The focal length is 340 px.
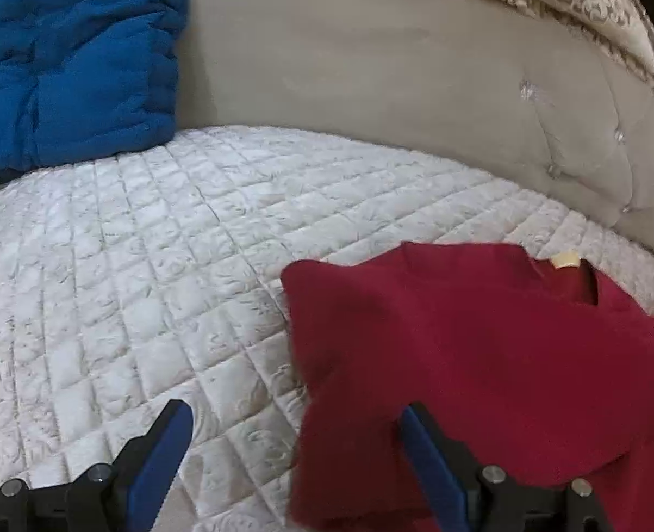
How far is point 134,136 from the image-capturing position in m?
0.324

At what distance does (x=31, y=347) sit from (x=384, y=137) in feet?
1.424

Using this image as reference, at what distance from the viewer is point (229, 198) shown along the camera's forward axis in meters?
0.278

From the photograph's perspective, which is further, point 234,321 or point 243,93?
point 243,93

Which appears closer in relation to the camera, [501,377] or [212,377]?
[501,377]

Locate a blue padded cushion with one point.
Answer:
(74, 54)

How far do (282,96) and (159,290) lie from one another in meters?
0.323

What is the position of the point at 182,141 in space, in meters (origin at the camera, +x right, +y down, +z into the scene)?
(-0.171, -0.159, 0.365)

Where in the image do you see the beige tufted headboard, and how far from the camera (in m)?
(362, 54), 0.353 m

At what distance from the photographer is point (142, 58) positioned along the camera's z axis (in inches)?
11.22

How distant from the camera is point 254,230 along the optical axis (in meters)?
0.251

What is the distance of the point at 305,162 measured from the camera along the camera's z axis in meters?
0.336

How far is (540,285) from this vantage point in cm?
21.4

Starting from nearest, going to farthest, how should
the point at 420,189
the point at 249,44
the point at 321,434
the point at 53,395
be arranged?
the point at 321,434, the point at 53,395, the point at 420,189, the point at 249,44

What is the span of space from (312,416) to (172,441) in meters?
0.059

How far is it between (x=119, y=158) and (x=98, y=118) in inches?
2.39

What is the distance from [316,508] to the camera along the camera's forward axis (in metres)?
0.100

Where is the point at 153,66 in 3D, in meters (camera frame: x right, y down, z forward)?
(-0.189, -0.242, 0.298)

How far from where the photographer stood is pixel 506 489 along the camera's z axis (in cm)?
5.9
